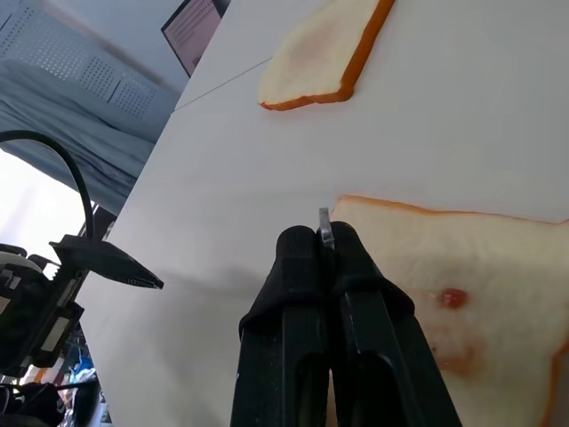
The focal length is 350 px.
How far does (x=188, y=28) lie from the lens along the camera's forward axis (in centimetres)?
101.8

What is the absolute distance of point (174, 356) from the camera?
0.263 m

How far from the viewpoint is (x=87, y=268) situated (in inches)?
7.68

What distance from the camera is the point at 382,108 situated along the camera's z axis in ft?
0.702

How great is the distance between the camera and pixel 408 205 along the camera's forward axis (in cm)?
15.7

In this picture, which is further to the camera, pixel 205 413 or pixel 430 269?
pixel 205 413

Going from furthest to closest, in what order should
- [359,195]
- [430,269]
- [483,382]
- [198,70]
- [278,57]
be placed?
[198,70] → [278,57] → [359,195] → [430,269] → [483,382]

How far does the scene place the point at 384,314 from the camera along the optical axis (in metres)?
0.062

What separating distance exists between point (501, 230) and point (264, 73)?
0.332m

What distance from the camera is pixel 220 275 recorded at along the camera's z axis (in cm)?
26.7

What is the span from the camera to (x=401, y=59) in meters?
0.222

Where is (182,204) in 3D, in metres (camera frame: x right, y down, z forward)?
(-0.111, -0.012, 0.401)

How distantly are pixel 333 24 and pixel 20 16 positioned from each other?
4.795 ft

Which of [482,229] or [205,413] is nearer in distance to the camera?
[482,229]

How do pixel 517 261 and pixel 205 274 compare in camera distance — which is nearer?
pixel 517 261

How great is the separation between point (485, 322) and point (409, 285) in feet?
0.098

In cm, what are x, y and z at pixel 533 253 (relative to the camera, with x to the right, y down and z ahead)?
(8.0, 1.2, 11.0)

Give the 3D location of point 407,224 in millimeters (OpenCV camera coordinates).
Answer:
(54, 4, 148)

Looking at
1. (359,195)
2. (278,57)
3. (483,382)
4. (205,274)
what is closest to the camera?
(483,382)

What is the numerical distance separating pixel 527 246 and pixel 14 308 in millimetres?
248

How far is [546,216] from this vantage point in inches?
4.74

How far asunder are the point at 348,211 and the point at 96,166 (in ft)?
4.586

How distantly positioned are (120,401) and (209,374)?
0.435 feet
